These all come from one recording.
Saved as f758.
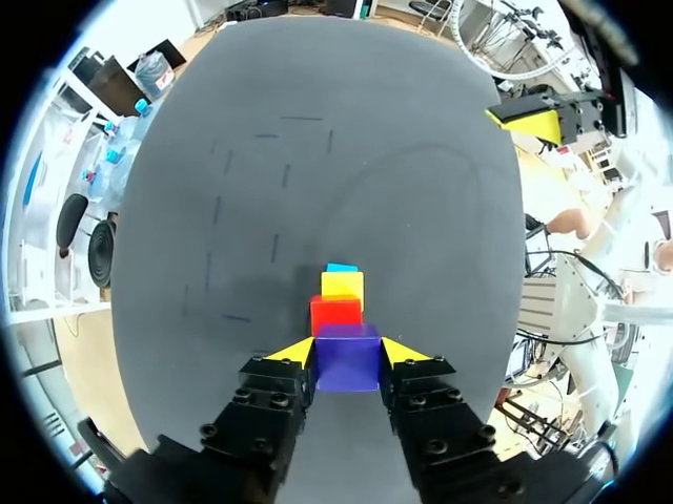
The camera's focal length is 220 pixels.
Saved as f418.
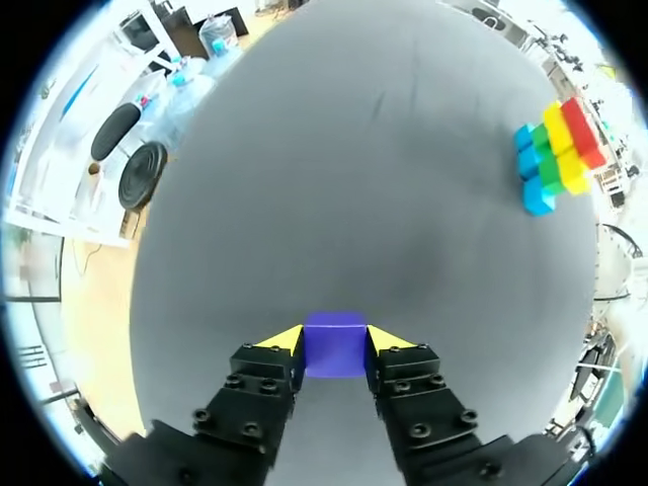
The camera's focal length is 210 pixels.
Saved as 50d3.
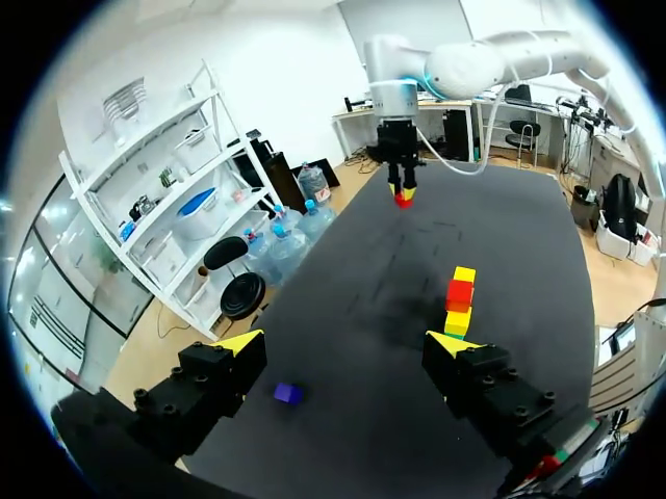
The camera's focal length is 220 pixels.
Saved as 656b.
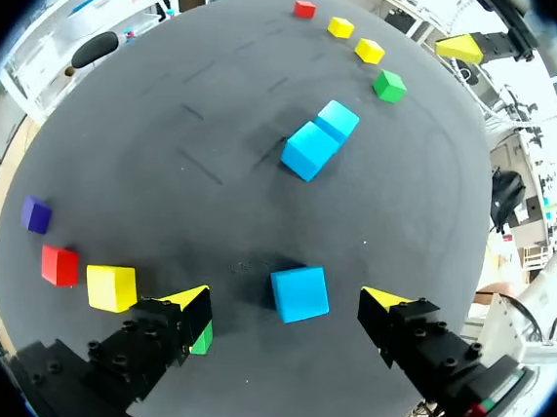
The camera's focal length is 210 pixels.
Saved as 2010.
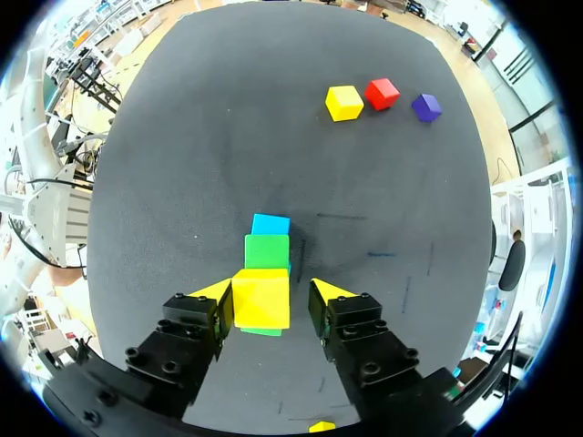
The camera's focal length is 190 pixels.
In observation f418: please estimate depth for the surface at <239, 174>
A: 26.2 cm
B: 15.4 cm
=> B
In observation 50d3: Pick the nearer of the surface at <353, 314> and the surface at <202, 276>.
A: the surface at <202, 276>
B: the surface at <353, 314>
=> B
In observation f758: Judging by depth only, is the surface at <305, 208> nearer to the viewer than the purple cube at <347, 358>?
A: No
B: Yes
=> A
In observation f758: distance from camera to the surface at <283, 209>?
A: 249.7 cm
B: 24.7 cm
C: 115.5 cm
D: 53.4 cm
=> B
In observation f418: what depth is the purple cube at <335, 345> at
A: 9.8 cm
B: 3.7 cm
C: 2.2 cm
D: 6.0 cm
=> A
